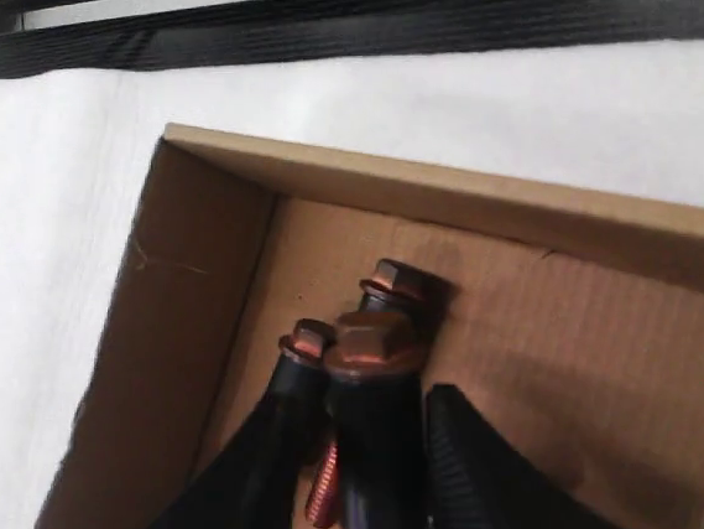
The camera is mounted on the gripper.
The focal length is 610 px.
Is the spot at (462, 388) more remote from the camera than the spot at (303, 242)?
no
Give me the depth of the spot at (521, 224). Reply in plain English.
The camera is separated from the spot at (521, 224) by 13.2 centimeters.
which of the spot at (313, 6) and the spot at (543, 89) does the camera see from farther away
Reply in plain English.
Between the spot at (313, 6) and the spot at (543, 89), the more distant from the lens is the spot at (313, 6).
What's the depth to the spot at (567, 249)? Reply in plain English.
From where the picture was taken, the spot at (567, 249) is about 14.4 centimeters away.
